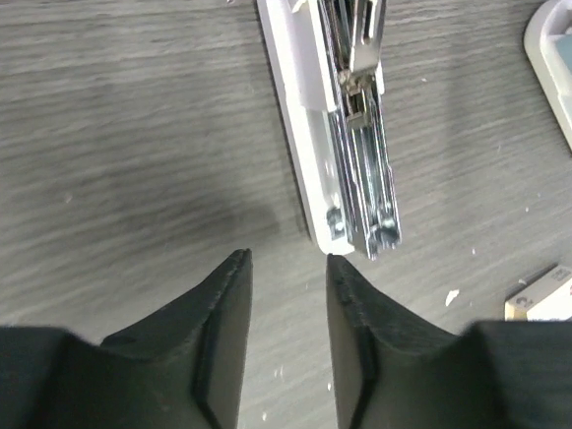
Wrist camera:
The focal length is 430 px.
In camera coordinates, the spot at pixel (286, 37) has a depth of 0.127 metres.
The camera sees the spot at pixel (52, 188) at a depth of 0.123 metres.
In the real scene, the spot at pixel (268, 279) and the spot at pixel (122, 164) are separated by 0.071 metres, point to point.
Looking through the camera, the spot at pixel (268, 279) is about 0.169 metres away.
Out of the spot at pixel (31, 61) and the spot at pixel (436, 36), closest to the camera is the spot at pixel (31, 61).
Measured point to point, the spot at pixel (436, 36) and the spot at pixel (502, 283) are 0.155 metres apart.
